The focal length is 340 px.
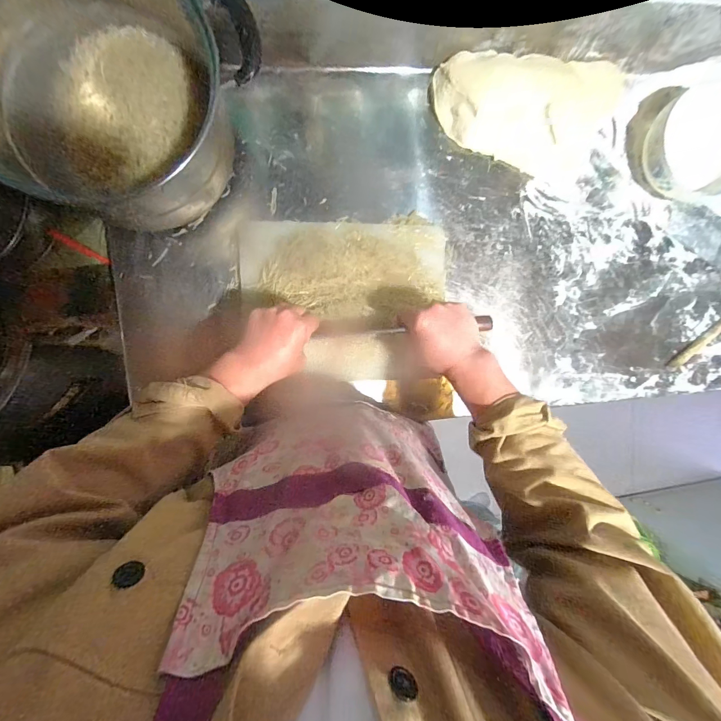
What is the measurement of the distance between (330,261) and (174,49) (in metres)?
0.368

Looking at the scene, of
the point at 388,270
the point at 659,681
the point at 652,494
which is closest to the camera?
the point at 659,681

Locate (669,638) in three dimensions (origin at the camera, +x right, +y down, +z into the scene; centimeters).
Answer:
(20.7, 18.6, 22.5)

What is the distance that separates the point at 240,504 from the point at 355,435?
0.434ft

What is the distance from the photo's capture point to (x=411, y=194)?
58.4 centimetres

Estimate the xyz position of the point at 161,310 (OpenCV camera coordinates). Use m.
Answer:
(-0.331, -0.083, 0.558)

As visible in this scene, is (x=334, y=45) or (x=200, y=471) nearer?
(x=200, y=471)

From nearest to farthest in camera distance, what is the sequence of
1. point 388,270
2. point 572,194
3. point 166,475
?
point 166,475
point 388,270
point 572,194

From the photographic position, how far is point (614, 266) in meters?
0.635

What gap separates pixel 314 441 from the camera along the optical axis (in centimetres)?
35.5

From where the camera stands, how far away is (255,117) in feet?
1.809

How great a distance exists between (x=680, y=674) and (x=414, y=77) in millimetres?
803

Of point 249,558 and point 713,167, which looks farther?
point 713,167

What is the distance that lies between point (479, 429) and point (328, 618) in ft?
0.907

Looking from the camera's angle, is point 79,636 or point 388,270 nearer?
point 79,636

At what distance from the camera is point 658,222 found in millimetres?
639

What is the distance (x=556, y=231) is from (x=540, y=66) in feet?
0.889

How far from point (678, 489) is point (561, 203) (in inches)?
61.02

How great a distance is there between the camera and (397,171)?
58.0 cm

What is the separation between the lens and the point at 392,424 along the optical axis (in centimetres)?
44.4

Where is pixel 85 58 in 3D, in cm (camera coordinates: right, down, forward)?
(-39.0, -42.9, 47.6)

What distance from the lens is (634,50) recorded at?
1.888 feet

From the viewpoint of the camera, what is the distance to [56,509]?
256mm
